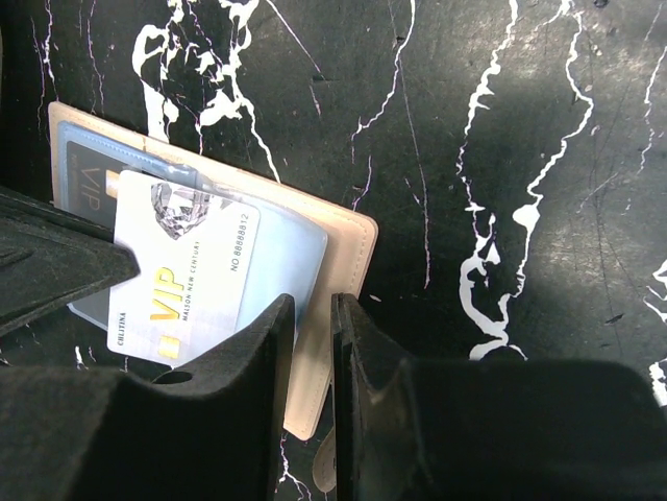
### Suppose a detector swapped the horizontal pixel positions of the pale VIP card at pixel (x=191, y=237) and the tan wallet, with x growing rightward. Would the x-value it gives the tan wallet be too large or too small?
too small

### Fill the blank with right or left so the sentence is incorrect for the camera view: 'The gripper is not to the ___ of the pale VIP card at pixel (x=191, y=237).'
right

